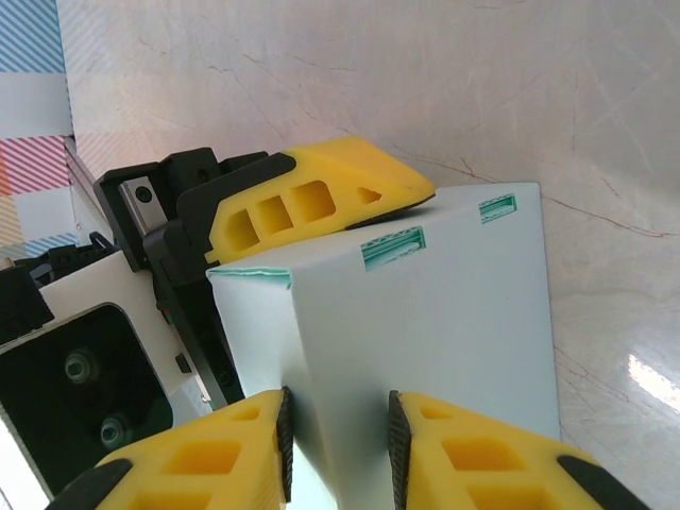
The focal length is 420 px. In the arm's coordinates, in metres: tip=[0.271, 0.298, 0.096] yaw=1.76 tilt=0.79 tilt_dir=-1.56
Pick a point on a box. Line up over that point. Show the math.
Box: pixel (426, 302)
Where the gripper would land: (341, 413)
Error right in the picture ≈ 0.003 m
Error up in the picture ≈ 0.019 m
Picture right, in the arm's axes = (cos(yaw), sin(yaw)) = (cos(1.76), sin(1.76)) = (-0.188, 0.982)
Picture up, in the arm's axes = (-sin(yaw), cos(yaw)) = (-0.982, -0.188)
Move = error right × picture right + error up × picture up = 0.003 × (-0.188, 0.982) + 0.019 × (-0.982, -0.188) = (-0.019, -0.001) m
Goal = tip + move = (0.271, 0.298) + (-0.019, -0.001) = (0.252, 0.297) m
Distance to move = √((-0.019)² + (-0.001)²) = 0.019 m
Already lined up (within 0.02 m)? 0.019 < 0.02, so yes
